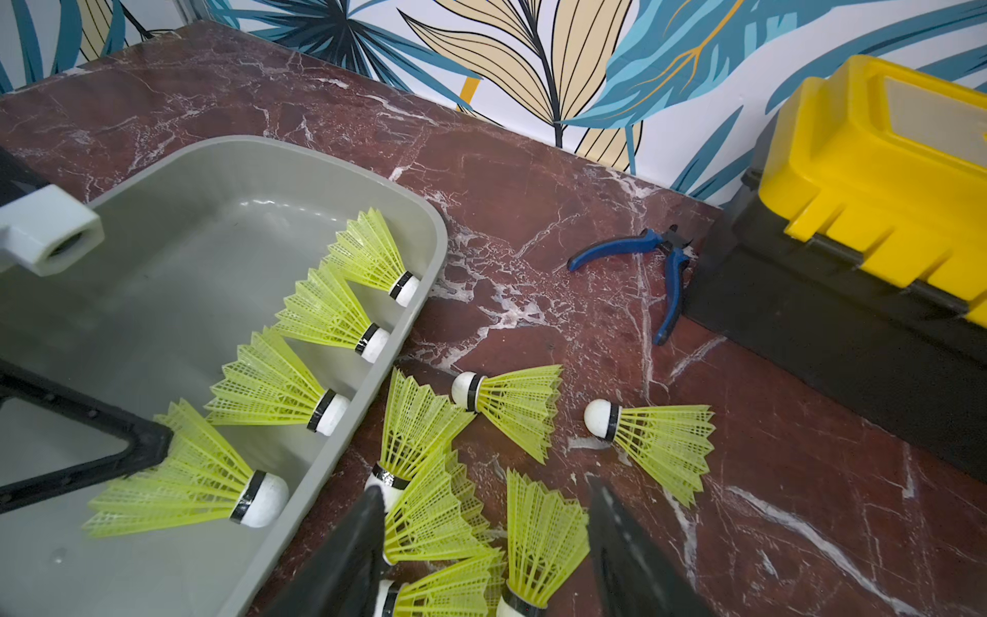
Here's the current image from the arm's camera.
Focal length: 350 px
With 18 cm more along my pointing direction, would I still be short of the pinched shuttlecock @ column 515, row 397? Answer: no
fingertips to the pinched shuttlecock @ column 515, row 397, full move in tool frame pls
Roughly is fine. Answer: 2 cm to the right; 7 cm down; 12 cm forward
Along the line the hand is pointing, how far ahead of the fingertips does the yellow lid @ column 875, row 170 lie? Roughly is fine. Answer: roughly 15 cm
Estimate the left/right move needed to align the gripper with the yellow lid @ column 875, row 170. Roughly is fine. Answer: 22 cm to the right
